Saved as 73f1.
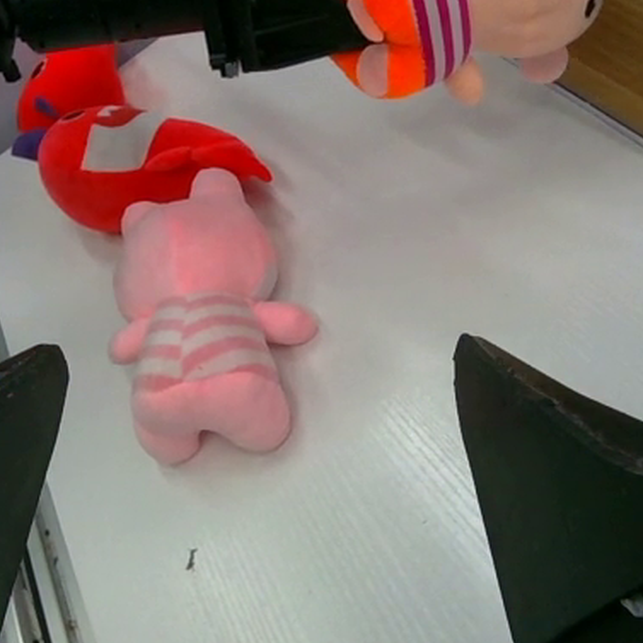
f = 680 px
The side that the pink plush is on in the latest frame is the left.
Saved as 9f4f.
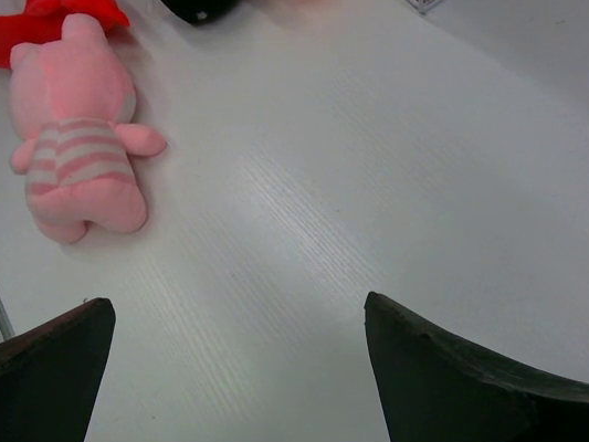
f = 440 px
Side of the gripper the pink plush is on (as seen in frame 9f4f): left
